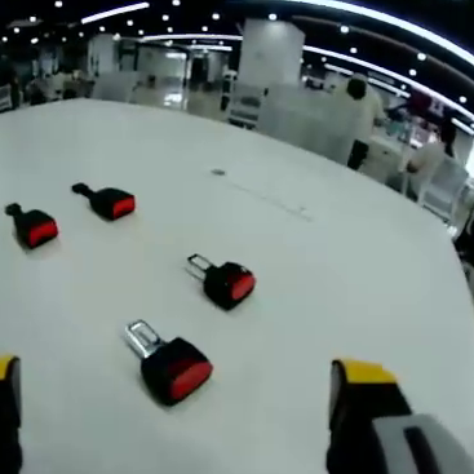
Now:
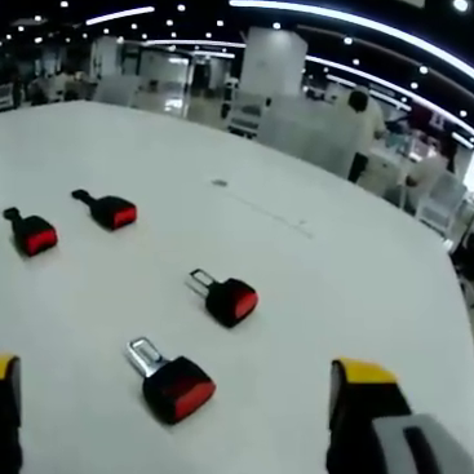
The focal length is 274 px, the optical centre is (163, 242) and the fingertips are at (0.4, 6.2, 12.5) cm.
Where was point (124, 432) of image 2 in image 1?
[122, 415]
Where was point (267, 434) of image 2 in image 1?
[267, 415]
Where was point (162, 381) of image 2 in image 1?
[159, 362]
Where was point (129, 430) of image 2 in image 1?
[128, 413]
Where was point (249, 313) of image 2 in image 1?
[247, 295]
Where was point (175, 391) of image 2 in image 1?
[172, 372]
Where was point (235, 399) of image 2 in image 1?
[234, 380]
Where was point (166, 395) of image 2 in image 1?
[165, 375]
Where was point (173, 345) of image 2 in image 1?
[170, 326]
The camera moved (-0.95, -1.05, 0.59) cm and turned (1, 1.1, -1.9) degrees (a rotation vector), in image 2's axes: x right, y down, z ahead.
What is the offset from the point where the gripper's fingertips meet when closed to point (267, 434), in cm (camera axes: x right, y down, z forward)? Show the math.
Match in image 1: (267, 415)
Lens distortion: too large to triangulate
Estimated depth ≈ 18.2 cm
Right of the camera ≈ 9.1 cm
Down from the camera ≈ 16.7 cm
Offset = (right, down, depth) − fingertips = (9.1, 16.7, 18.2) − (0.4, 6.2, 12.5) = (8.7, 10.5, 5.7) cm
Between the fingers? no
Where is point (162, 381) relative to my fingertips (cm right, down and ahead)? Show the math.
Match in image 1: (159, 362)
Lens distortion: too large to triangulate
Estimated depth ≈ 19.5 cm
Right of the camera ≈ -0.1 cm
Down from the camera ≈ 10.9 cm
Offset = (right, down, depth) − fingertips = (-0.1, 10.9, 19.5) − (0.4, 6.2, 12.5) = (-0.5, 4.7, 7.0) cm
Between the fingers? no
